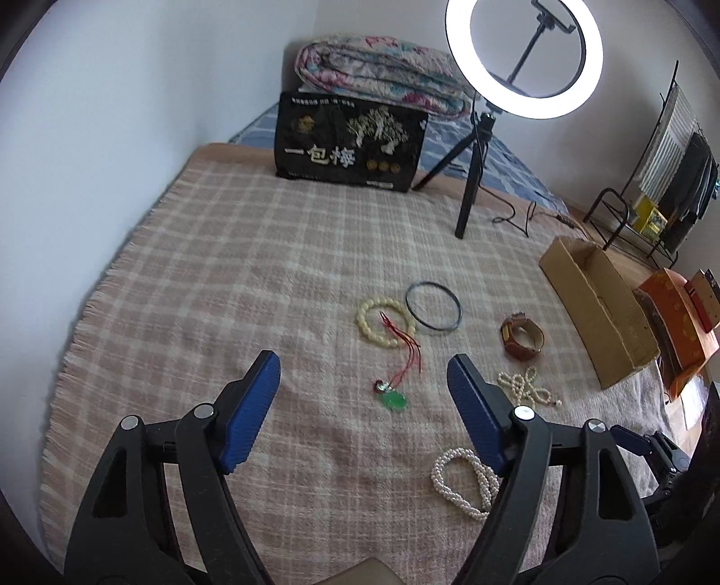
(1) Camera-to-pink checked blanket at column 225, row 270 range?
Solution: 273 mm from the camera.
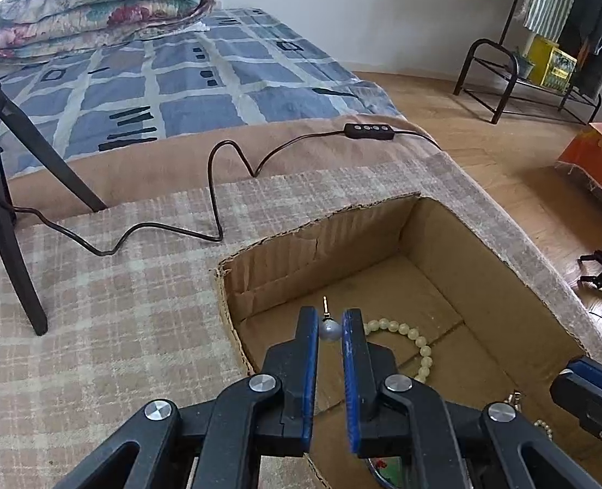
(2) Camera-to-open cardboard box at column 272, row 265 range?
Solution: 202 mm from the camera.
